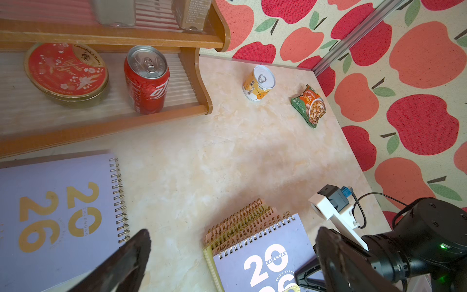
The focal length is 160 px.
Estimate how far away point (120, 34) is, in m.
0.193
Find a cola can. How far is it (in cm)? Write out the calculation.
Pixel: (145, 65)
Endpoints: (126, 82), (169, 75)
Size in the image = sqrt((169 - 126)^2 + (82 - 75)^2) = 44 px
Real size: about 6.4 cm
Depth = focal length * real size / size in the image = 160 * 6.4 / 44 = 23.3 cm
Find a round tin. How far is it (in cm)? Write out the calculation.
Pixel: (260, 82)
Endpoints: (248, 98), (269, 70)
Size in the image = sqrt((269 - 248)^2 + (98 - 70)^2) = 35 px
Real size: about 9.5 cm
Depth = focal length * real size / size in the image = 160 * 9.5 / 35 = 43.4 cm
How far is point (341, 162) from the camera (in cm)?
57.1
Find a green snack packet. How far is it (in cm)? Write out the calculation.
Pixel: (309, 104)
Endpoints: (300, 95), (320, 117)
Size in the image = sqrt((320 - 300)^2 + (117 - 95)^2) = 30 px
Real size: about 10.8 cm
Depth = focal length * real size / size in the image = 160 * 10.8 / 30 = 57.6 cm
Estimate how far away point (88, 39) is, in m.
0.177
